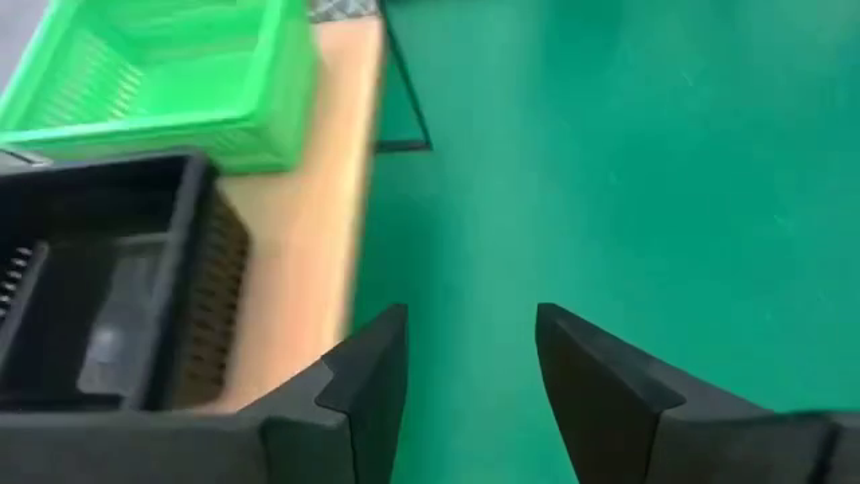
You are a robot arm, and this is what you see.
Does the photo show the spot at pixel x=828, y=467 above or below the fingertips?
below

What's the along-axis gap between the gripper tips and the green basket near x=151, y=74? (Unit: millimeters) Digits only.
212

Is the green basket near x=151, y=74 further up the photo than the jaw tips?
yes

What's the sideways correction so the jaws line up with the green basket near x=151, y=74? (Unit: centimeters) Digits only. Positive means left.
+20.0

